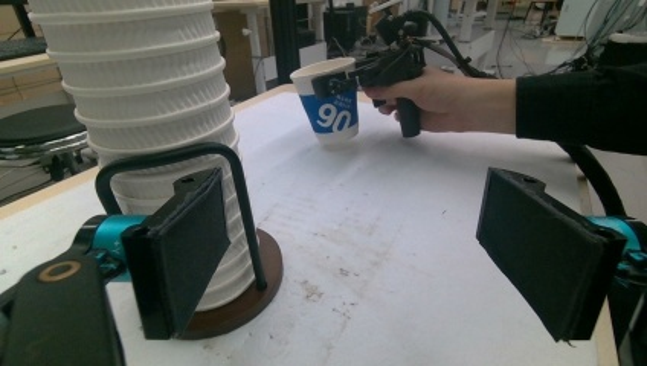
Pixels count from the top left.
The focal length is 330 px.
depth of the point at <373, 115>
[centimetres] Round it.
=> The camera is 55cm from the point at <373, 115>.
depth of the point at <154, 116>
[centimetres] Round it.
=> The camera is 15cm from the point at <154, 116>.
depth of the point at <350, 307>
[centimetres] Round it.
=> The camera is 23cm from the point at <350, 307>.
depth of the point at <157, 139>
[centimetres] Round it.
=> The camera is 16cm from the point at <157, 139>.
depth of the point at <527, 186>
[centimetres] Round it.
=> The camera is 9cm from the point at <527, 186>.
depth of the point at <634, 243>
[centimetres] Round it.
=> The camera is 8cm from the point at <634, 243>.
